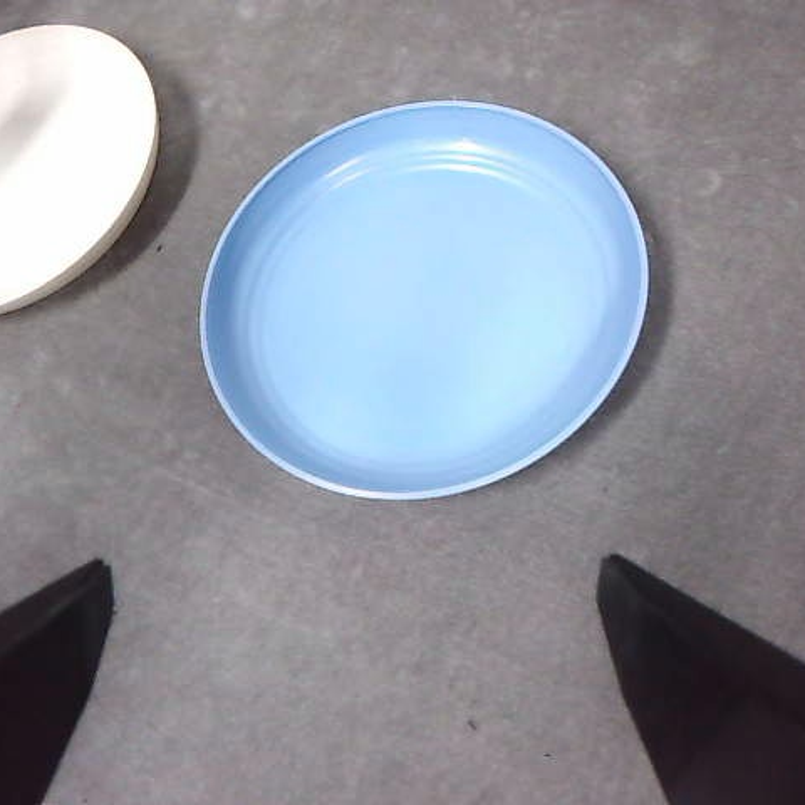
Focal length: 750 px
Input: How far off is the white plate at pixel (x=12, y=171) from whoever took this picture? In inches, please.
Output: 17.6 in
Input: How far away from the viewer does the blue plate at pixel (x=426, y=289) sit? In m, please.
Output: 0.357 m
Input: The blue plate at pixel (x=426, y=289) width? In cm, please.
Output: 19.6 cm
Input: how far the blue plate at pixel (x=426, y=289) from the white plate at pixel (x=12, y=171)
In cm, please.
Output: 26.5 cm
